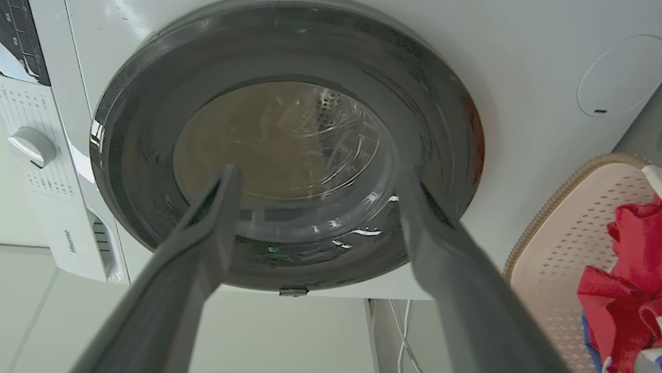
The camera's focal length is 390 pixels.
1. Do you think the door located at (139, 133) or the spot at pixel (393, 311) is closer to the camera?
The door located at (139, 133)
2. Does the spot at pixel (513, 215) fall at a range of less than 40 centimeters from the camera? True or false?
False
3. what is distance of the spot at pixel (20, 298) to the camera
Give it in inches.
53.1 inches
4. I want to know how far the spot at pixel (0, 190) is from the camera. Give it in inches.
51.0 inches
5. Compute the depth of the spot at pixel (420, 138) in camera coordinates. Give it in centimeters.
47.5 centimeters
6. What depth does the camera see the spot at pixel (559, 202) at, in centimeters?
51.3 centimeters
